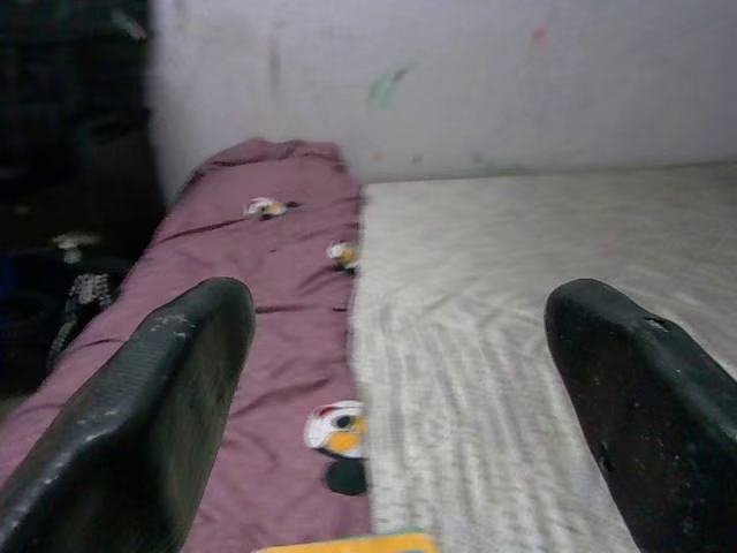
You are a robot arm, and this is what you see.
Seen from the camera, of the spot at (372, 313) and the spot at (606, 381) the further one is the spot at (372, 313).
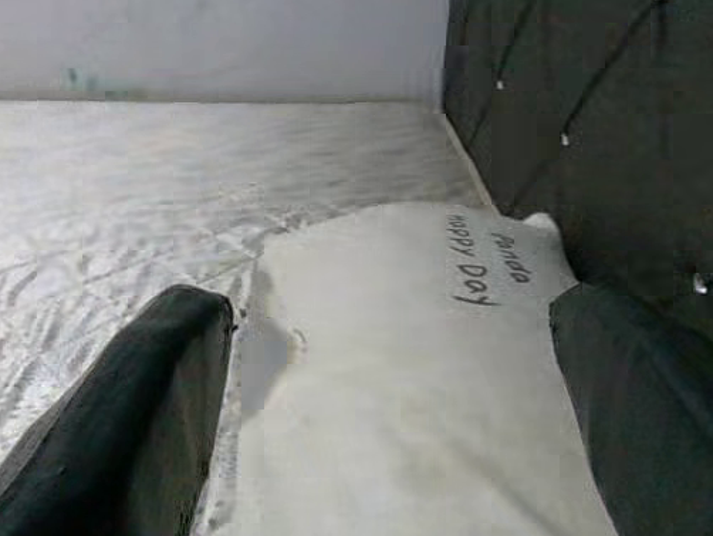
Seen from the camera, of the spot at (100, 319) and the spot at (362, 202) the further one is the spot at (362, 202).
